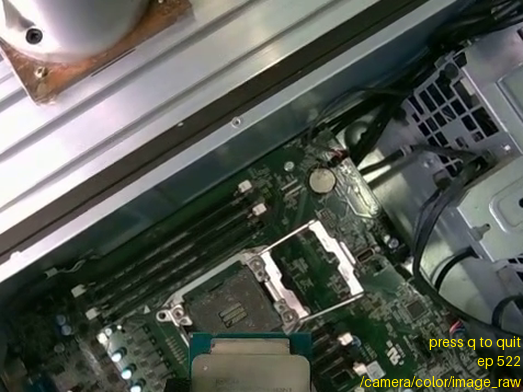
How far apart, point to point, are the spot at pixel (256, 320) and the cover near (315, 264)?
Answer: About 2.4 in
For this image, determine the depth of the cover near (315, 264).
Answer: About 13.4 in
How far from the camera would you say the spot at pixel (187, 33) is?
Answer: About 15.0 in
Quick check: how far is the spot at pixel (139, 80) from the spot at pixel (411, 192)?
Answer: About 9.7 in
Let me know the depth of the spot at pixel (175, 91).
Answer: About 14.7 in
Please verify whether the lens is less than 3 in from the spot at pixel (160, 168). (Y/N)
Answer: N
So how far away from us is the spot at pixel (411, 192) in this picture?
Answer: About 14.5 in
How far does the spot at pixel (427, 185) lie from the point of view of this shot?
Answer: About 14.5 in
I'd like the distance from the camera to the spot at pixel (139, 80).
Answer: About 14.7 in
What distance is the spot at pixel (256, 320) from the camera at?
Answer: About 12.9 in
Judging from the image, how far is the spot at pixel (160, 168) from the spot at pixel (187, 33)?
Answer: About 9.0 in
